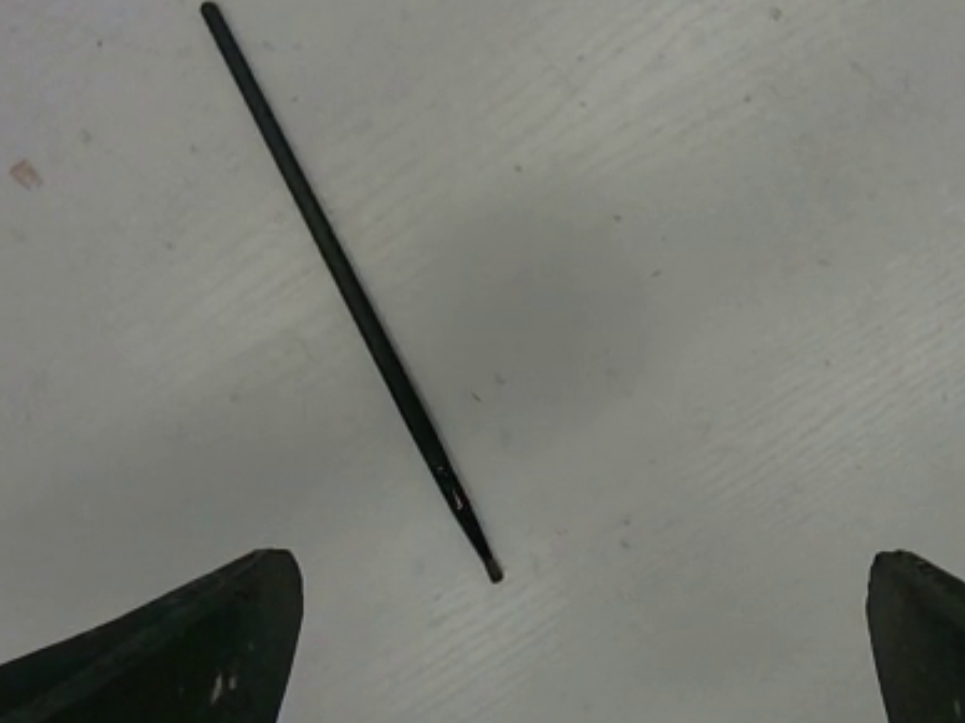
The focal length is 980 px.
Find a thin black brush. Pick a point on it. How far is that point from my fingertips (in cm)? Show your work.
Where the fingertips would meet: at (580, 569), depth ≈ 14.9 cm
Thin black brush: at (351, 289), depth ≈ 25.0 cm
Forward = object depth − fingertip depth = 25.0 − 14.9 = 10.1 cm
Right of the fingertips ≈ -6.3 cm
Down from the fingertips ≈ -6.1 cm
Distance = √(forward² + right² + down²) = √(10.1² + (-6.3)² + (-6.1)²) = 13.4 cm
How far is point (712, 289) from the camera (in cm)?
25.9
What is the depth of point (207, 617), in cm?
11.6
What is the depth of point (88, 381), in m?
0.252
